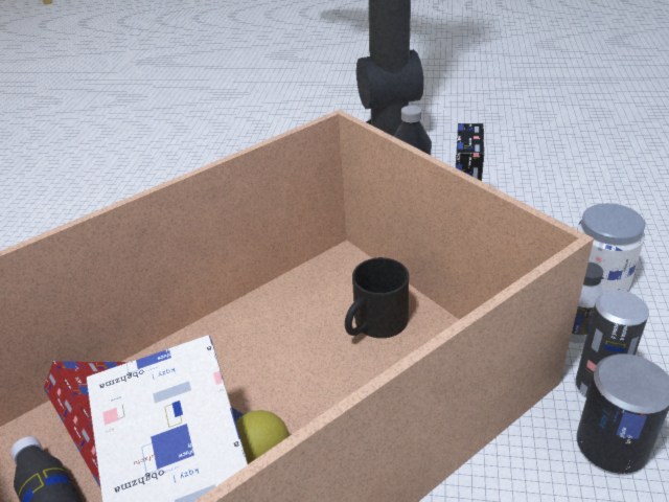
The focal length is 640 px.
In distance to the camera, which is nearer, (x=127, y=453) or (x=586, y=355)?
(x=127, y=453)

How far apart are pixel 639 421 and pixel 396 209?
15.42 inches

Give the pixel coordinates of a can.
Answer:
[612,332]

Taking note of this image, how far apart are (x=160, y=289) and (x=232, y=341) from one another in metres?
0.12

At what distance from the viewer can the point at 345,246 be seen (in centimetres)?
99.6

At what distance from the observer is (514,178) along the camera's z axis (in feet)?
3.68

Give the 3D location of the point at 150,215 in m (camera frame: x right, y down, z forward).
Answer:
(-0.219, -0.042, 0.760)

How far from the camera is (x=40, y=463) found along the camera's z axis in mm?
664

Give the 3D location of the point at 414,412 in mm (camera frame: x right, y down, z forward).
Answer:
(70, 141, 559)

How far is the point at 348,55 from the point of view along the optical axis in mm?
1602

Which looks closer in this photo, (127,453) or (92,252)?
(127,453)

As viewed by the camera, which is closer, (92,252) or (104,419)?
(104,419)

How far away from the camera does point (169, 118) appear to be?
4.561 feet

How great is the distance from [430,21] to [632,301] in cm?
127.9

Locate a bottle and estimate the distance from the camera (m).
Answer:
[40, 475], 0.652 m

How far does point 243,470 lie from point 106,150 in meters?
1.00

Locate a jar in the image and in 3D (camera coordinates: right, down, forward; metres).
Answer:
(614, 242), at (0.355, -0.011, 0.813)

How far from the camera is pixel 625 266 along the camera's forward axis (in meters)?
0.83

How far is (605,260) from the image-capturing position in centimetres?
83.0

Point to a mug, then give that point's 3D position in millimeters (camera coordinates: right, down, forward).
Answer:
(378, 307), at (56, 72, 804)

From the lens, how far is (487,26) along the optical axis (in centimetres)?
169.9
